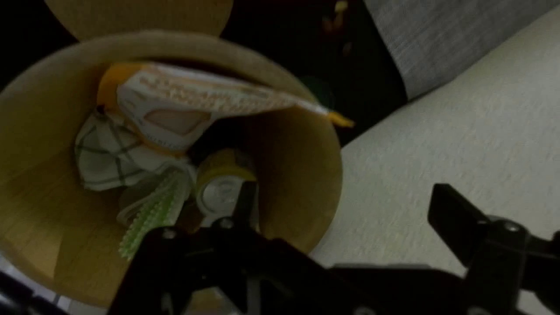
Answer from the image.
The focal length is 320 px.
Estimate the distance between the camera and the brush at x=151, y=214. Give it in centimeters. 31.2
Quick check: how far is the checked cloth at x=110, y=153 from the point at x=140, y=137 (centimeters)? 4.3
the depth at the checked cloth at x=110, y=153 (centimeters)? 31.0
